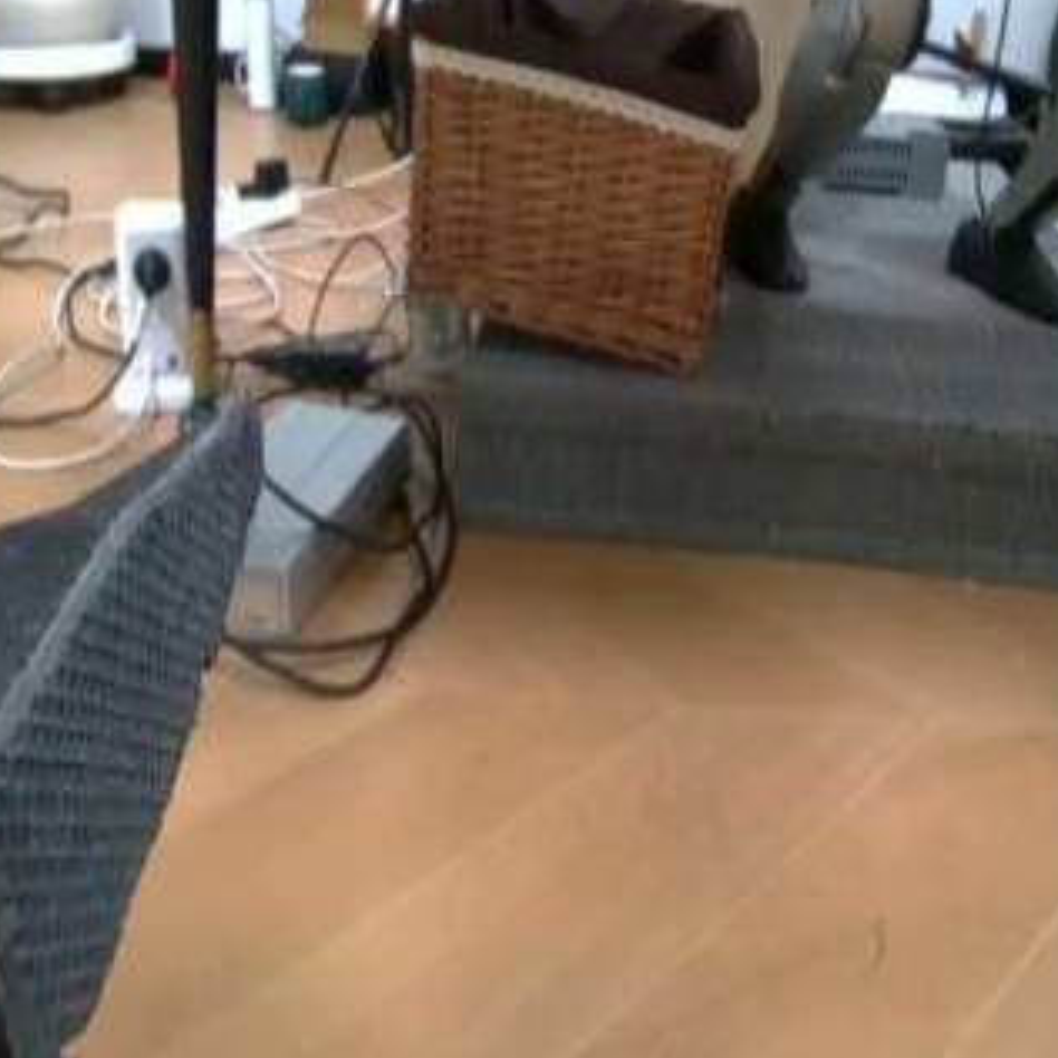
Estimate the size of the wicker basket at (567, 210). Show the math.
Real span: about 28.8 cm
Opposite edges: (415, 173), (721, 249)
Span in the image = sqrt((721 - 415)^2 + (249 - 173)^2) = 315 px
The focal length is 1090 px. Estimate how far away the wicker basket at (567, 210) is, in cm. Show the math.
Distance = focal length * real span / span in the image = 1090 * 28.8 / 315 = 99.7 cm
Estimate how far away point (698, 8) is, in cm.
133.2
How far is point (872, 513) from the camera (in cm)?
100.5
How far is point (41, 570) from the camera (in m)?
0.08
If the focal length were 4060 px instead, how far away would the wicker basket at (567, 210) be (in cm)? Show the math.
Distance = focal length * real span / span in the image = 4060 * 28.8 / 315 = 371.2 cm
